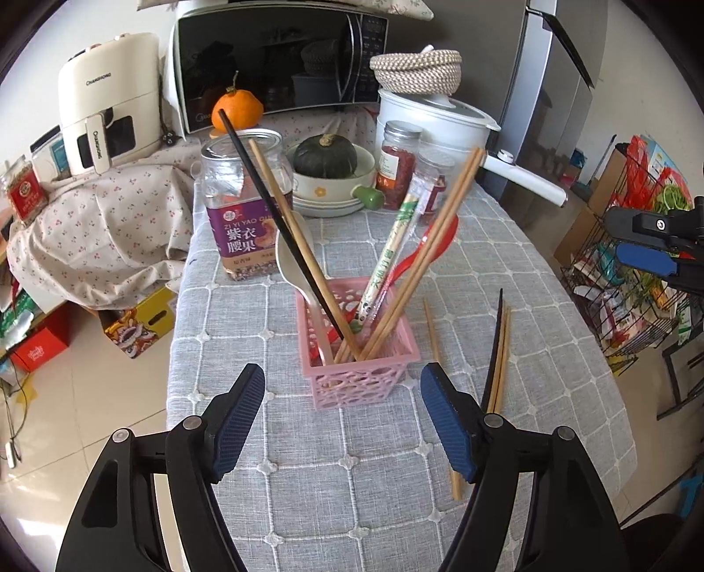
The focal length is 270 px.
Seen from the camera, which is farther off, the surface at (513, 375) or the surface at (402, 435)? Reply in plain English.
Answer: Between the surface at (513, 375) and the surface at (402, 435), the greater distance from the camera belongs to the surface at (513, 375).
Seen from the camera, which is farther off, the surface at (217, 407) or the surface at (512, 93)? Reply in plain English.
Answer: Between the surface at (217, 407) and the surface at (512, 93), the greater distance from the camera belongs to the surface at (512, 93).
Seen from the camera, which is farther off, the surface at (481, 345) or the surface at (202, 238)? Reply in plain English.
Answer: Between the surface at (481, 345) and the surface at (202, 238), the greater distance from the camera belongs to the surface at (202, 238).
